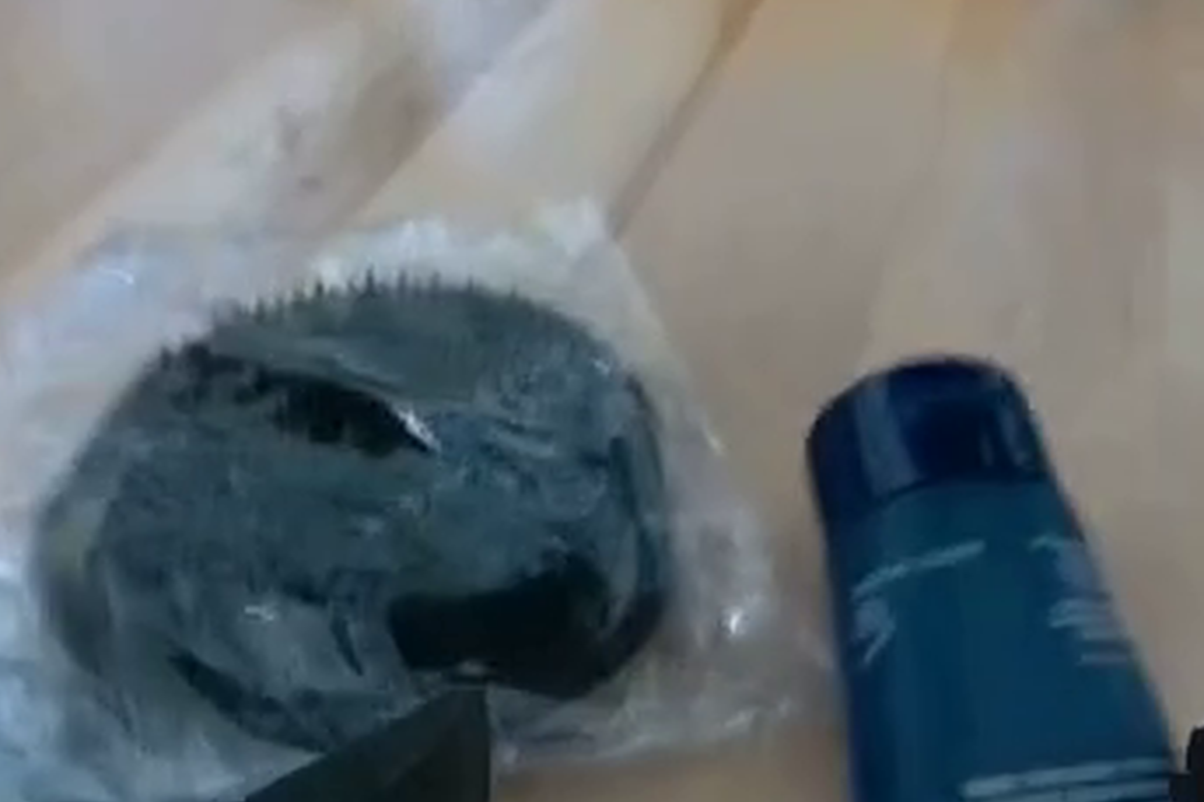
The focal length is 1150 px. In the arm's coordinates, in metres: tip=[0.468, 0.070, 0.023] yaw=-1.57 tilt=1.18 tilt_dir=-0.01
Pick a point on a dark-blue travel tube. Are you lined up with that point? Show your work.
Dark-blue travel tube: pixel (1006, 779)
Going straight down, the gripper lands at: (826, 793)
Offset right in the image ≈ 0.014 m
Offset up in the image ≈ -0.005 m
Image right, in the arm's axes = (cos(yaw), sin(yaw)) = (cos(-1.57), sin(-1.57)) = (0.001, -1.000)
Image up, in the arm's axes = (-sin(yaw), cos(yaw)) = (1.000, 0.001)
Move = offset right × image right + offset up × image up = 0.014 × (0.001, -1.000) + (-0.005) × (1.000, 0.001) = (-0.005, -0.014) m
Goal = tip + move = (0.468, 0.070) + (-0.005, -0.014) = (0.463, 0.056) m
Distance to move = √((-0.005)² + (-0.014)²) = 0.015 m
Lined up (within 0.02 m)? 0.015 < 0.02, so yes
